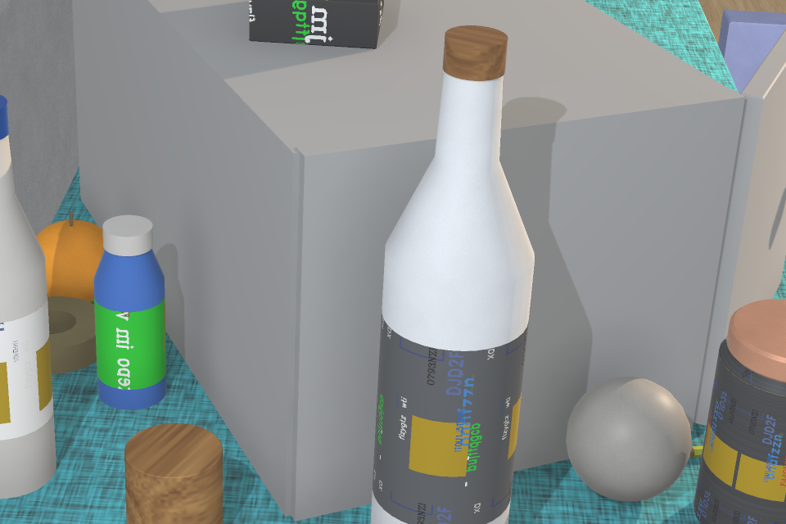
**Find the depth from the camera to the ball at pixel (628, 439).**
Around 92.0 cm

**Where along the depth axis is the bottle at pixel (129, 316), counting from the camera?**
Around 99.3 cm

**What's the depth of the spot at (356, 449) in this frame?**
Around 92.5 cm

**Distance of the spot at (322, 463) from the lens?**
Around 91.9 cm

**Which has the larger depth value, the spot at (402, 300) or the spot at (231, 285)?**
The spot at (231, 285)

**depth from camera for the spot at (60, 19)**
Around 232.8 cm

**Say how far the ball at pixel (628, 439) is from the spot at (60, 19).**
Around 159.6 cm

